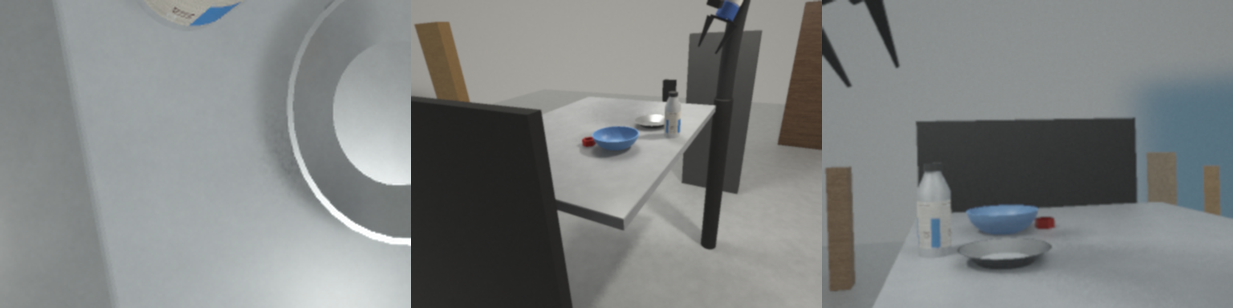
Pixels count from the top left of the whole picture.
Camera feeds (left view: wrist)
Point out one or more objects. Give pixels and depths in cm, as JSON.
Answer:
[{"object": "plate", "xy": [407, 109], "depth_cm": 41.6}]

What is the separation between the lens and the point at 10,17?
123.0 cm

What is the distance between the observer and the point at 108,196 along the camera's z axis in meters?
0.39

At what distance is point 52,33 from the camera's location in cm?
124.2

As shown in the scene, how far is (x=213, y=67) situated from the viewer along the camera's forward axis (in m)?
0.40

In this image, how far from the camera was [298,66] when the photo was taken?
384 millimetres

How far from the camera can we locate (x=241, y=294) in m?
0.40
